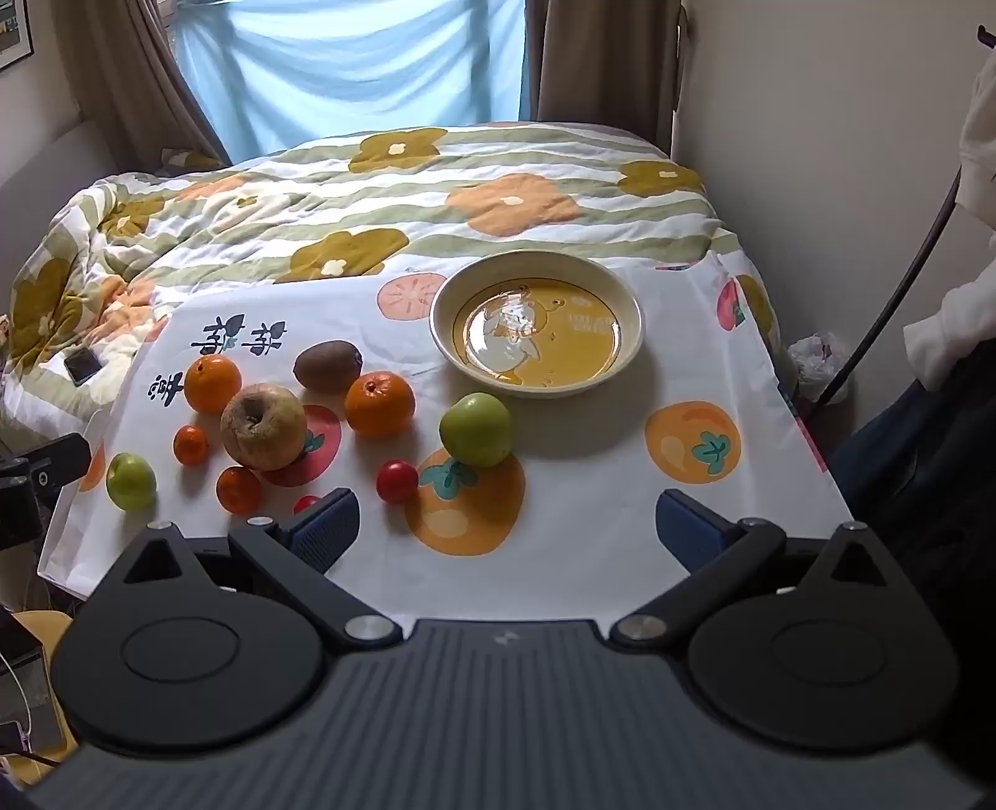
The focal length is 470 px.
### Wiping the photo from its right edge toward its left edge, which gets reached sooner, the green apple at (475, 428) or the orange at (212, 378)?
the green apple

### If a line-scan sensor read this frame column by column starting from the left edge, which would it capture first, the orange at (212, 378) or the green apple at (475, 428)?
the orange

